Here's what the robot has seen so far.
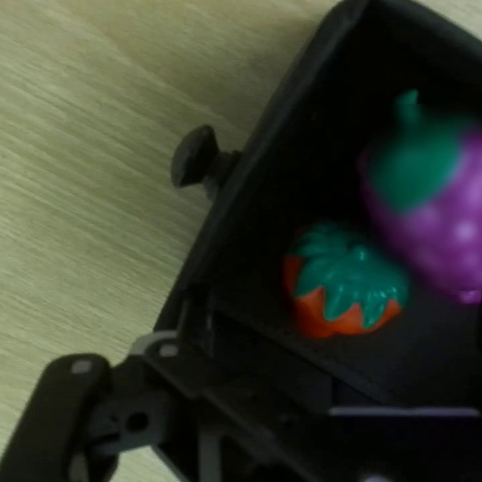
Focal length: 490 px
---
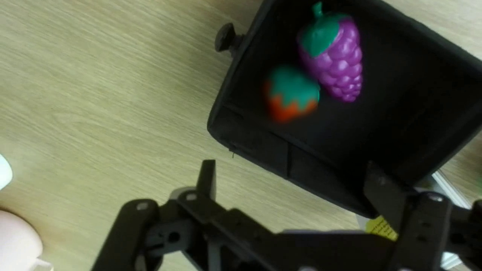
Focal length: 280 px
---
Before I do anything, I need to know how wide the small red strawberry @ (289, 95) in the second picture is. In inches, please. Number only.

1.5

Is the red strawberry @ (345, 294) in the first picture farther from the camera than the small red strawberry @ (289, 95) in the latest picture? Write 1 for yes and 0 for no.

0

